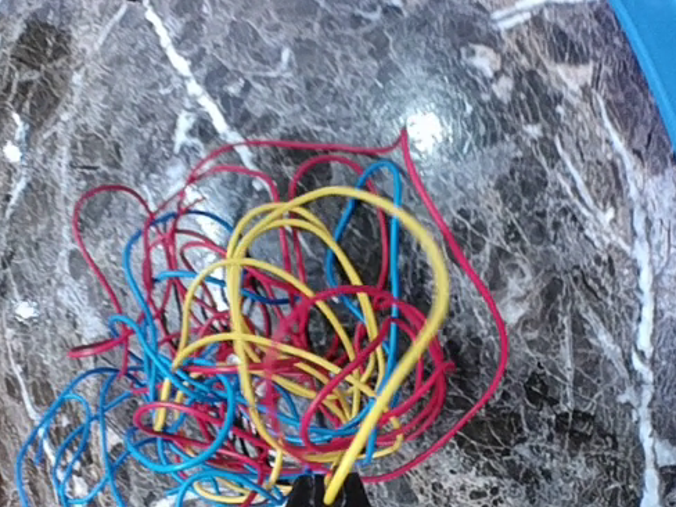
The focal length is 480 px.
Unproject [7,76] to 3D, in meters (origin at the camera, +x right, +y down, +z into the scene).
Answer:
(-0.233, -0.125, 0.264)

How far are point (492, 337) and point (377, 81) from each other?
104mm

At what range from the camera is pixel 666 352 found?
12.9 cm

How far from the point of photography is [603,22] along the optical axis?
15.3 centimetres

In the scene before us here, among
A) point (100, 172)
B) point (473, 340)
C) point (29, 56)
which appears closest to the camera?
point (473, 340)

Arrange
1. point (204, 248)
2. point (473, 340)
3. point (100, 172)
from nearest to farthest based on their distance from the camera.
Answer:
point (473, 340), point (204, 248), point (100, 172)

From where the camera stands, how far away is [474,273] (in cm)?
15.2

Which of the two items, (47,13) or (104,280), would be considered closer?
(104,280)

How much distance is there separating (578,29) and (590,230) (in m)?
0.081

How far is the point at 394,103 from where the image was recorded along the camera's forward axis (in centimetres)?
17.3

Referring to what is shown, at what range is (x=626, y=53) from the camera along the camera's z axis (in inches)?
5.86

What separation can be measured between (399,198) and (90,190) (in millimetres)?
152

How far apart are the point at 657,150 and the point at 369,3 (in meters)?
0.130

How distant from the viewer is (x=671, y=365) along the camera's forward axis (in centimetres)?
12.8

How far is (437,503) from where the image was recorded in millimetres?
142

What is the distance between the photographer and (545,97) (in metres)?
0.156

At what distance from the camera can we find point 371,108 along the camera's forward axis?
0.574 feet

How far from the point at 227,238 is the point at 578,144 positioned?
136 mm

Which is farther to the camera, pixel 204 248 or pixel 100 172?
pixel 100 172

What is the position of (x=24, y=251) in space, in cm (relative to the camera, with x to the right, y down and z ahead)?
(-17.2, -0.1, 22.1)

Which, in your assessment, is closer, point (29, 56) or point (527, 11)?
point (527, 11)

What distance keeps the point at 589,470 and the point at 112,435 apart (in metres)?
0.190

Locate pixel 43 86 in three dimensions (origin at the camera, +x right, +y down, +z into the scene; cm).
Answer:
(-18.3, -10.4, 24.4)
